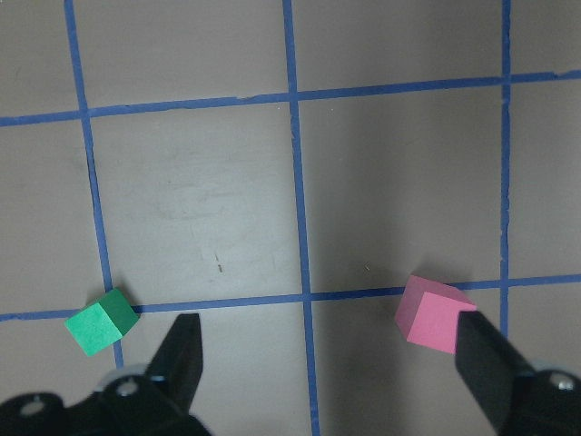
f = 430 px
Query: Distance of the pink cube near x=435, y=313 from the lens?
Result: 45.2 cm
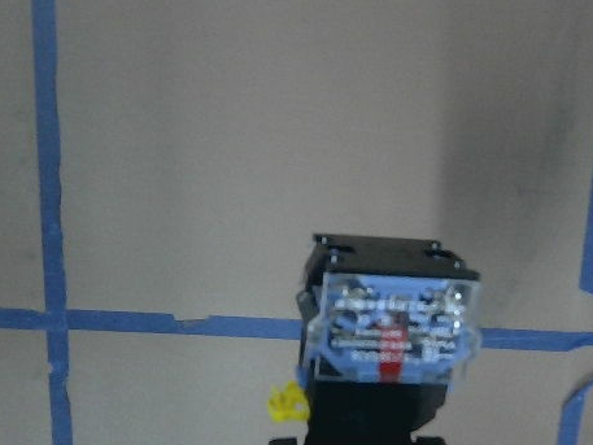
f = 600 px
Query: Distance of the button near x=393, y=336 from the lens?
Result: 12.8 cm
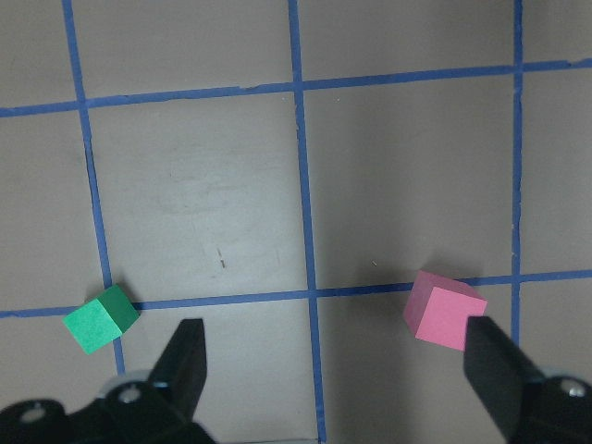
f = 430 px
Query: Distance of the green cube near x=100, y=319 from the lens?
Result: 46.0 cm
